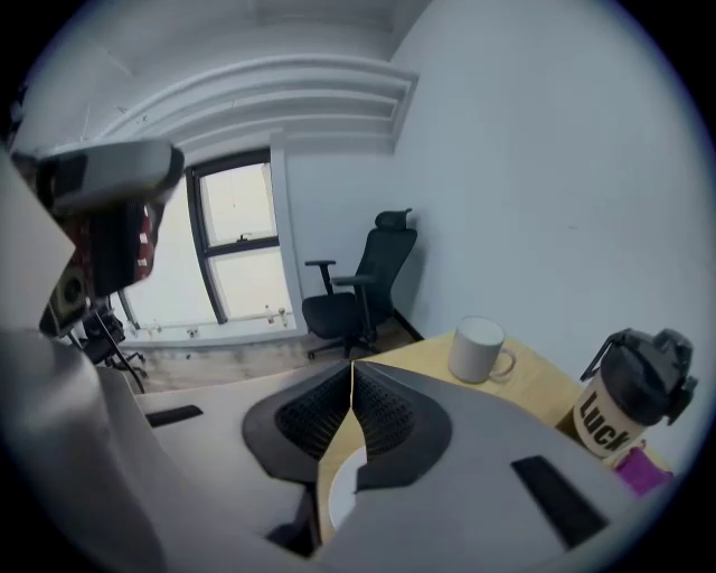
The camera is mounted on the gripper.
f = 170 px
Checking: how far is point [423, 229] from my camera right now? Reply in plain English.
The camera sees point [423, 229] at a depth of 113.3 cm.
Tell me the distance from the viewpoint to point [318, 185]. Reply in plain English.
The camera is separated from point [318, 185] by 128.3 cm.
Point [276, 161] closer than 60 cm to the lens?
no
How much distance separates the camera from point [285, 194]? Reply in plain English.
Relative to the camera, point [285, 194] sits at a depth of 124.2 cm.
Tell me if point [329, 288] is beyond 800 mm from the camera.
yes
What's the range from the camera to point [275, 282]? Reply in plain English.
From the lens, point [275, 282] is about 177.0 cm away.
